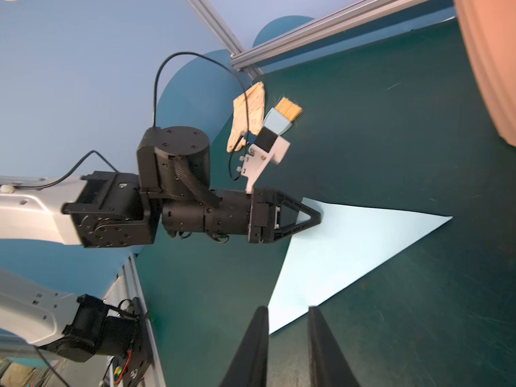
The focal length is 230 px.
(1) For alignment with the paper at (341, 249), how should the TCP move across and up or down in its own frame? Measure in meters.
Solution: It's 0.077 meters right and 0.112 meters down.
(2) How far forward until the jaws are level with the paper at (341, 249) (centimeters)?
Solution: About 18.6 centimeters.
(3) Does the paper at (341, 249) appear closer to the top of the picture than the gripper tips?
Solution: Yes.
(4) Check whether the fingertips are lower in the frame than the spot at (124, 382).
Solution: No.
